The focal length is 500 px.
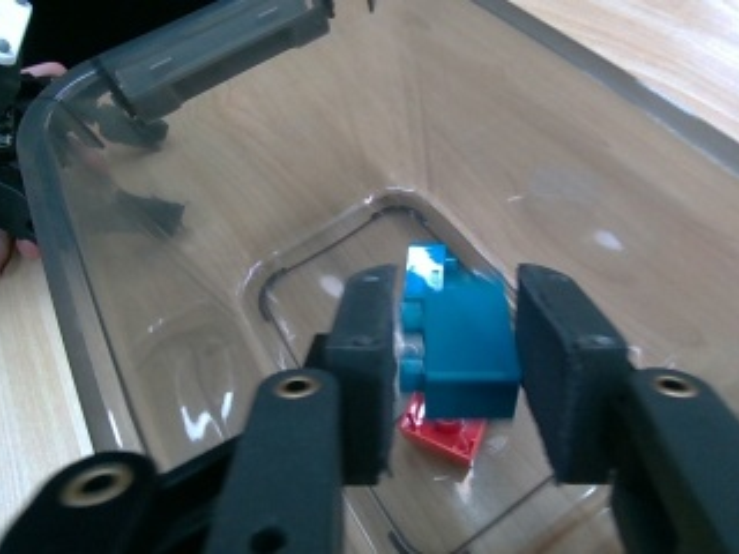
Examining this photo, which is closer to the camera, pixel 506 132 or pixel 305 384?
pixel 305 384

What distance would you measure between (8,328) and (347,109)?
234 millimetres

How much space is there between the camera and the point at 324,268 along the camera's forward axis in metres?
0.282

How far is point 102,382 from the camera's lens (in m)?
0.119

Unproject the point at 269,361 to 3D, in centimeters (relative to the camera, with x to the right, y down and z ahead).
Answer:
(-5.0, 4.3, 26.0)

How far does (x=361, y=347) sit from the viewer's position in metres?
0.075

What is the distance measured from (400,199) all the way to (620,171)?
155 mm

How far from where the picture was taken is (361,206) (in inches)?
11.79

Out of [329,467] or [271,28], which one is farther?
[271,28]

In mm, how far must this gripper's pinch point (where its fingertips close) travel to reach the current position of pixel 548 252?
126

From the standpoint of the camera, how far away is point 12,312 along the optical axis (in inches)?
12.36

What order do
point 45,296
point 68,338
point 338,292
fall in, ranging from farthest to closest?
point 45,296 > point 338,292 > point 68,338

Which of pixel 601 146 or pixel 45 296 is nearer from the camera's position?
pixel 601 146

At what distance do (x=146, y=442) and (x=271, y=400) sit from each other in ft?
0.182

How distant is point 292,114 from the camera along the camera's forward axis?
251mm

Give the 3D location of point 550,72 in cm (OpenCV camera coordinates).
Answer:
(5.9, -6.7, 15.9)

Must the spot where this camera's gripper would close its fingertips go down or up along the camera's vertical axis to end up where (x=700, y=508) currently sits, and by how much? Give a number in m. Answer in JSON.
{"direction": "down", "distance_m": 0.017}

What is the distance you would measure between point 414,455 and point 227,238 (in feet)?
0.552

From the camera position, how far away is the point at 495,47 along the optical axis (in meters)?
0.176

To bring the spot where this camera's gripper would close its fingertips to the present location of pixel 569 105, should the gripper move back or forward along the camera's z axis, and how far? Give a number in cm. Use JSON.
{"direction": "forward", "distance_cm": 4.8}

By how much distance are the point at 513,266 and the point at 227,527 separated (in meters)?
0.223

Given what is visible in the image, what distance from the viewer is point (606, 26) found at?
0.349 metres

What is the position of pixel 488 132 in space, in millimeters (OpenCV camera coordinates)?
(51, -62, 211)

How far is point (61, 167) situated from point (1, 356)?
0.183 metres

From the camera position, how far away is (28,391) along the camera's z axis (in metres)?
0.282

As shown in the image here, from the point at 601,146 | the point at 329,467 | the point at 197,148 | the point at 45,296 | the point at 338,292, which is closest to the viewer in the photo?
the point at 329,467

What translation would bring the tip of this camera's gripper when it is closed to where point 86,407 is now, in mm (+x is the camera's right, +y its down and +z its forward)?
(-81, 22, 5)
